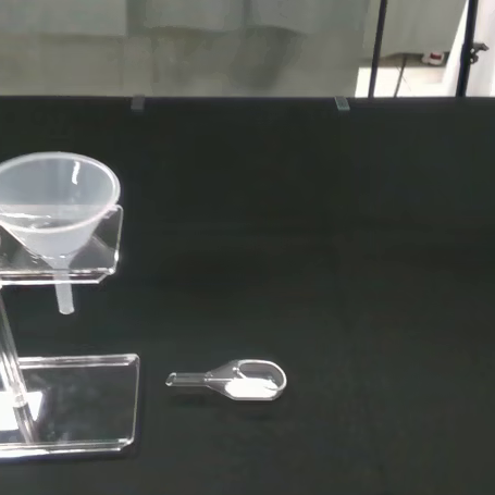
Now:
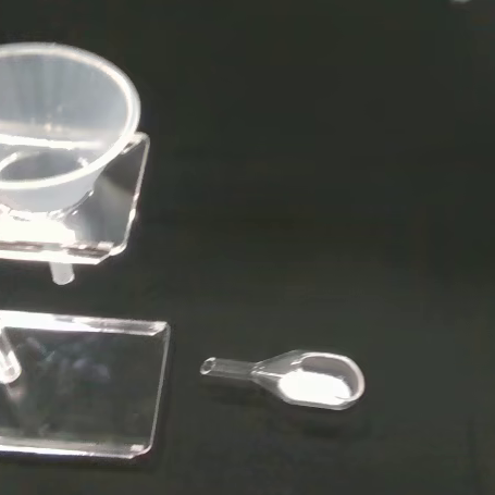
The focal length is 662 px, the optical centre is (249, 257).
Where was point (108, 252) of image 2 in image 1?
[104, 273]
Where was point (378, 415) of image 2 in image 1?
[299, 402]
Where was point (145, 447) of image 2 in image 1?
[128, 440]
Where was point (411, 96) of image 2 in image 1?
[307, 183]
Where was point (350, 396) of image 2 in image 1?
[277, 388]
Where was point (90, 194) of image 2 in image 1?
[90, 242]
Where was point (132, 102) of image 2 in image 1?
[114, 183]
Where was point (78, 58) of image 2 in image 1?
[78, 159]
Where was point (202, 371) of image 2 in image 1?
[167, 383]
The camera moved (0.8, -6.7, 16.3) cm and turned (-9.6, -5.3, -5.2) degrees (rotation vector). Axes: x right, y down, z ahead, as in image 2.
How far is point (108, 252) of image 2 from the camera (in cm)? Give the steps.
In image 1: (104, 273)
Lens distortion: small
Without the rotation = (104, 273) rotated by (9.6, 5.3, 5.2) degrees = (170, 152)
Disparity in y = 152 - 252 = -100 px
Pixels from centre = 152 - 257 = -105 px
Depth = (focal length * move down - pixels from centre * move ahead) / disparity = (662 * (-6.7) - (-105) * 16.3) / (-100) = (-4435.4 - (-1711.5)) / (-100) = -2723.9 / (-100) = 27.2 cm
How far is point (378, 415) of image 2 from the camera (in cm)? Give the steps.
In image 1: (299, 402)
Lens distortion: small
Without the rotation = (299, 402) rotated by (9.6, 5.3, 5.2) degrees = (351, 296)
Disparity in y = 296 - 415 = -119 px
Pixels from centre = 296 - 257 = 39 px
Depth = (focal length * move down - pixels from centre * move ahead) / disparity = (662 * (-6.7) - 39 * 16.3) / (-119) = (-4435.4 - 635.7) / (-119) = -5071.1 / (-119) = 42.6 cm
